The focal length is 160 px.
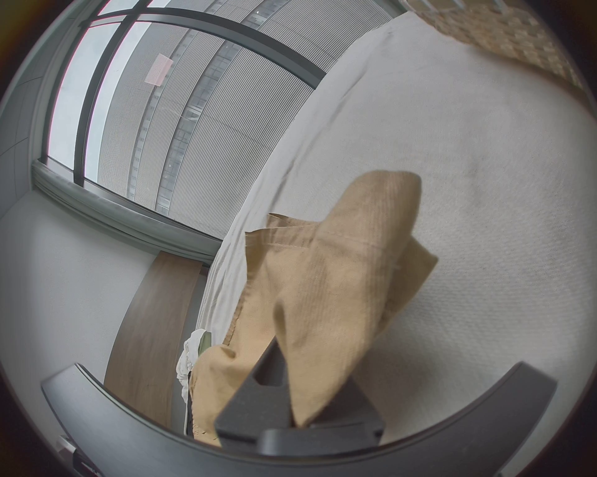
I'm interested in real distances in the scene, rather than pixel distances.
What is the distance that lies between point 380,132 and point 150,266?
1520 millimetres

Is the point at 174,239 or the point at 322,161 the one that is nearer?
the point at 322,161

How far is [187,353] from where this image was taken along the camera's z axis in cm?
43.2

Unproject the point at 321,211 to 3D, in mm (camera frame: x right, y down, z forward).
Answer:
(25, -29, 162)

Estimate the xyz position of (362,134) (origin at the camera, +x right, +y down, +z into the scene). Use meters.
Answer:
(0.070, -0.113, 0.148)

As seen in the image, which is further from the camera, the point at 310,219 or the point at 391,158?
the point at 310,219

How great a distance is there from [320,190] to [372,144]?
7.6cm

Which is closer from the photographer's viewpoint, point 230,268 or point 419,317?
point 419,317

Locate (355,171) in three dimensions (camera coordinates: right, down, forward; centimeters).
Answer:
(5.4, -6.3, 13.7)

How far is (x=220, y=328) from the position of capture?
13.94 inches

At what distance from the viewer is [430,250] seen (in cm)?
6.5

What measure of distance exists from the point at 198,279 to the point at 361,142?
1320 mm

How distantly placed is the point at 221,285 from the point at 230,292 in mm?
174

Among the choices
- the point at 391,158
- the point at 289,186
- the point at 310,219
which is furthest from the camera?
the point at 289,186

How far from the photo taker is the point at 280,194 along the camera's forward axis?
304 millimetres

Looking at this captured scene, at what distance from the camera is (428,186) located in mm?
74

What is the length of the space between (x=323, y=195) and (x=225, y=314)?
358 millimetres

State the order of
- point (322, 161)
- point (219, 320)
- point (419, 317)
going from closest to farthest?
point (419, 317)
point (322, 161)
point (219, 320)

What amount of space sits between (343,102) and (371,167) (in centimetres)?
21.4

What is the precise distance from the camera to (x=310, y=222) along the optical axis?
17.2 centimetres

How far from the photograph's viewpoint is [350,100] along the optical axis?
0.21 meters

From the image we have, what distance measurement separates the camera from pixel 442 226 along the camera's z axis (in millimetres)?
63

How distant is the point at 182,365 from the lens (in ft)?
1.35
